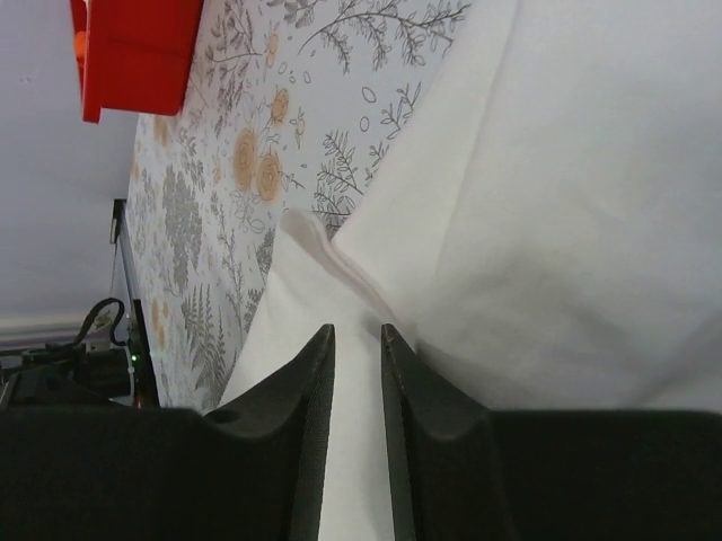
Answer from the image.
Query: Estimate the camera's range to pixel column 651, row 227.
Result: About 9.2 centimetres from the camera.
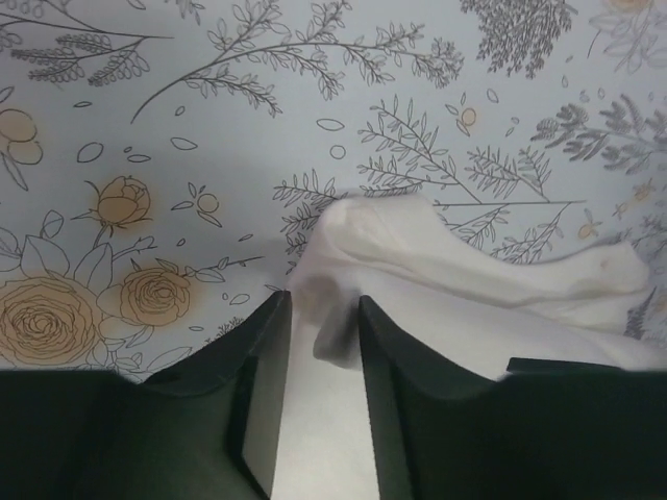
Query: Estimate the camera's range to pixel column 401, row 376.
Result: About 7.6 centimetres from the camera.
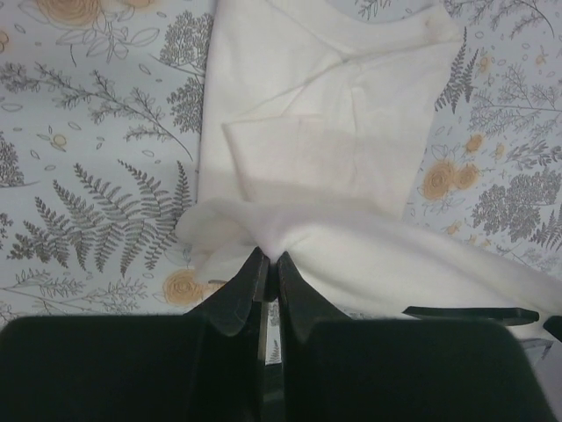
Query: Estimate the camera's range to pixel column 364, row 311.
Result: About 18.9 centimetres from the camera.
